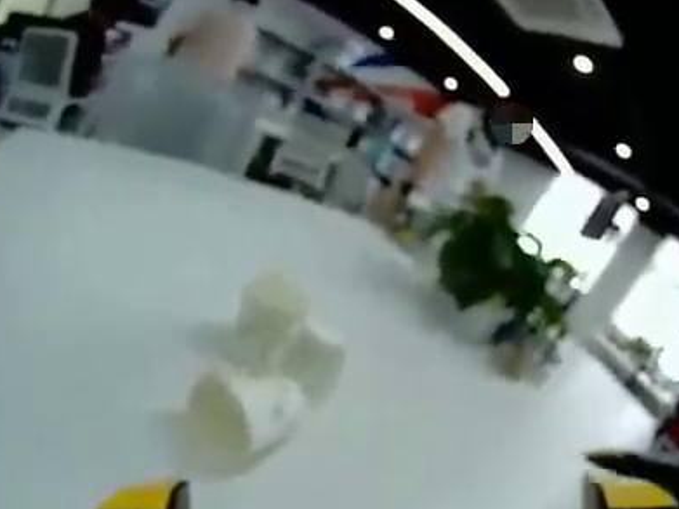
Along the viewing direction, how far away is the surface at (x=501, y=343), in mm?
791

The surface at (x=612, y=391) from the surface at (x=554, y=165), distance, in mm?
5398

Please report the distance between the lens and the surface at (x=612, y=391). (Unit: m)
1.159

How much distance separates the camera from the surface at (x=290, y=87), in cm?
472.0

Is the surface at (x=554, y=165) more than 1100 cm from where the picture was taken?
no

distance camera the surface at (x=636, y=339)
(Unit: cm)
318.7

